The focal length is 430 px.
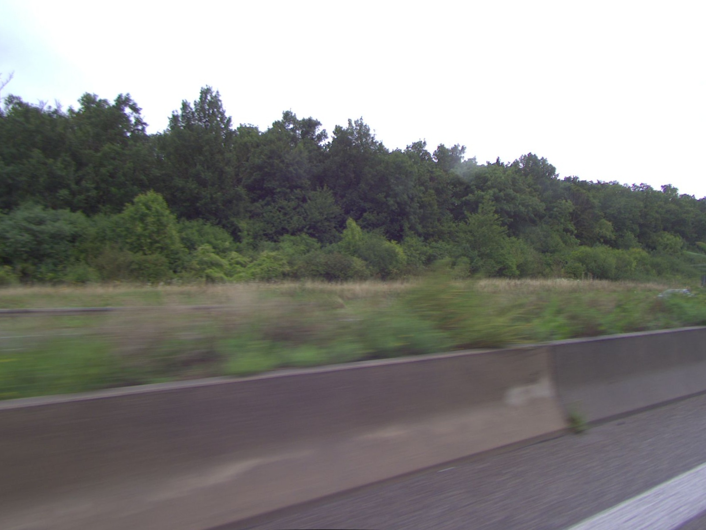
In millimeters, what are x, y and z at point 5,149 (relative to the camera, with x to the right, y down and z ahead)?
(-26444, -8447, 31784)

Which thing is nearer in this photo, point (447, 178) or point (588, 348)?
point (588, 348)

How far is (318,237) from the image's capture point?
146 feet

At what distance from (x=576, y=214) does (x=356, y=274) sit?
54247 mm

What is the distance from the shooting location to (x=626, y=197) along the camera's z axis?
7917 cm

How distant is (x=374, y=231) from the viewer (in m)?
44.5

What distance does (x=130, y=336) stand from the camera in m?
2.94

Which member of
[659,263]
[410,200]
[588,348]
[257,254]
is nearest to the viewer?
[588,348]

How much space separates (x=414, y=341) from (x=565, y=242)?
235 ft

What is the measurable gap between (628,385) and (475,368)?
2.41 metres

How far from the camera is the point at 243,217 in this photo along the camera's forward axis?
41.2 metres

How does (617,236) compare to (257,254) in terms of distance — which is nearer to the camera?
(257,254)

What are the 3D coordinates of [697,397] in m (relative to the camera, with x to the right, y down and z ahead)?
(4.23, 1.57, 5.58)

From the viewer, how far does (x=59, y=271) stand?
82.6ft

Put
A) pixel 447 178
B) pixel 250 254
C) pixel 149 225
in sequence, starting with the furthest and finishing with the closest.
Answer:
1. pixel 447 178
2. pixel 250 254
3. pixel 149 225

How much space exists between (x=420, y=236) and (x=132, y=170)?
29.4 m

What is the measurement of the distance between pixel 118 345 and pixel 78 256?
103 ft

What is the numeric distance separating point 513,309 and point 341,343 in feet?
5.66

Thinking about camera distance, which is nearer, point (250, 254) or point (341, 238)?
point (250, 254)

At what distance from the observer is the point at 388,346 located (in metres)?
3.75

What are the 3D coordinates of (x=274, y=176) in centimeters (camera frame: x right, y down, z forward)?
(-822, -881, 4488)

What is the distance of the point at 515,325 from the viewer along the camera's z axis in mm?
4055

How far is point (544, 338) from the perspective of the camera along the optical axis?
15.7 ft
